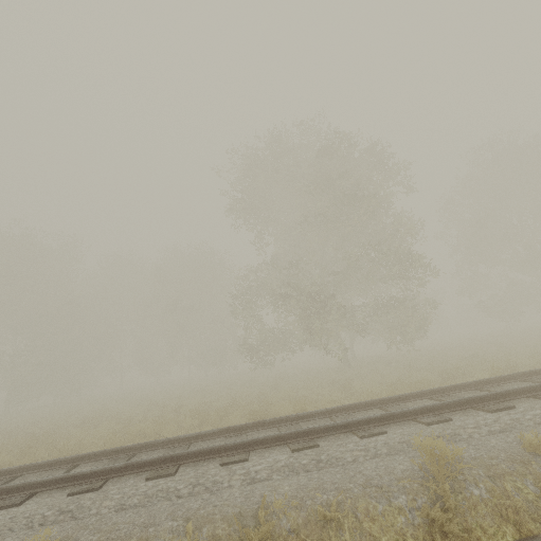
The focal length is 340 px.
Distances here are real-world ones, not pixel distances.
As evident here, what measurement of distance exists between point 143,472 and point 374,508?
13.2 ft

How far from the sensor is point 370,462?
554 centimetres

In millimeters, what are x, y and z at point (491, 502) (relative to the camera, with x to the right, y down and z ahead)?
(2651, 2770, 4491)

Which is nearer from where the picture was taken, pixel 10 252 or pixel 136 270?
pixel 10 252

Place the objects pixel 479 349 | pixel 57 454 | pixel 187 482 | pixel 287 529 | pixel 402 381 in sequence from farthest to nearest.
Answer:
pixel 479 349 > pixel 402 381 > pixel 57 454 > pixel 187 482 > pixel 287 529

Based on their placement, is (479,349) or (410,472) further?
(479,349)

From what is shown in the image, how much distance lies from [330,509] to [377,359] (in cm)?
2034

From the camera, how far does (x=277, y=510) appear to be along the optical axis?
452 centimetres

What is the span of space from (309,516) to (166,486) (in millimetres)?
2356

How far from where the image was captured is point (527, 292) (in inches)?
1295

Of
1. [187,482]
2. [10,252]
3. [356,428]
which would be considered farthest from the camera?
[10,252]

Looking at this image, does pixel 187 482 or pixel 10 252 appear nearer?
pixel 187 482

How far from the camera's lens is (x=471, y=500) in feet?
14.8

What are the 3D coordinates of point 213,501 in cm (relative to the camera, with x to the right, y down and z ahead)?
(-82, 319, 496)

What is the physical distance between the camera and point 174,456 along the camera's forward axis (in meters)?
6.24

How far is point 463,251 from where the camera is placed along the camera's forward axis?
3392 cm

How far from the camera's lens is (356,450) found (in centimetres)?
584

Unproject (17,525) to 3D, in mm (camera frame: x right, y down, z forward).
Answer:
(-3673, 3662, 5025)

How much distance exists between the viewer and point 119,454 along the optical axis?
754 centimetres

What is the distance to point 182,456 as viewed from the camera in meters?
6.28

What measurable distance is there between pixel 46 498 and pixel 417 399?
763cm

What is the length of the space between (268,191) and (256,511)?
69.6 ft
